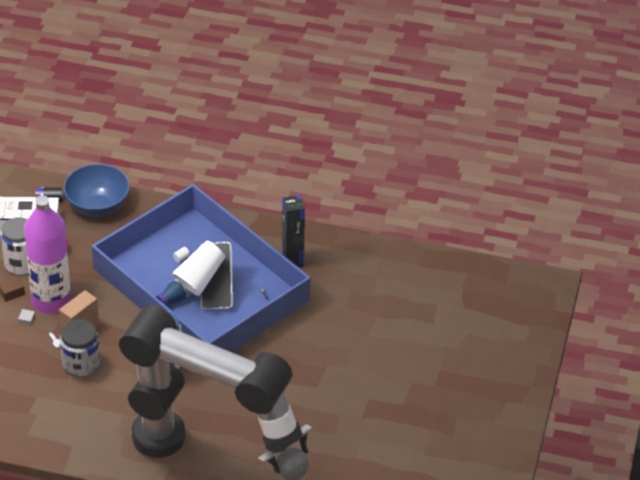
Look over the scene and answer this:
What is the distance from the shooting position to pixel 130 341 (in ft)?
15.455

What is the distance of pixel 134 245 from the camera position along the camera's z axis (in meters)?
5.370

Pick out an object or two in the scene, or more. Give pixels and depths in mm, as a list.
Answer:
- box (293, 229): 5240 mm
- block (12, 290): 5230 mm

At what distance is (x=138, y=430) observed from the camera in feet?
16.217

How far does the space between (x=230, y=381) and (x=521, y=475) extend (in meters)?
0.670

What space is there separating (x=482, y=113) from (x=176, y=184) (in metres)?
0.951

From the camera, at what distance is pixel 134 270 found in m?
5.315

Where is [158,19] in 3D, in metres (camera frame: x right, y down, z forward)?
(-0.499, -0.682, 7.251)

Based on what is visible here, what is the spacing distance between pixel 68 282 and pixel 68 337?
20.0cm

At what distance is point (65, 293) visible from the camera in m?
5.200

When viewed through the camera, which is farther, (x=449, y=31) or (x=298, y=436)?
(x=449, y=31)

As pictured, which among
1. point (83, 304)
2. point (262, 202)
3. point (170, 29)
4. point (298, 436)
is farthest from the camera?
point (170, 29)

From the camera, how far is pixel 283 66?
23.315ft

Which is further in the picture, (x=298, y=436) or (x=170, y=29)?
(x=170, y=29)

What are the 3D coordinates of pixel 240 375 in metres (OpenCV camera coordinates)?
(-0.159, 0.272, 4.705)

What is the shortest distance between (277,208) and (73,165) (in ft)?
2.019

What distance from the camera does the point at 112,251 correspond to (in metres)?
5.326

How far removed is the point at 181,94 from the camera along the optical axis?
7.010 m
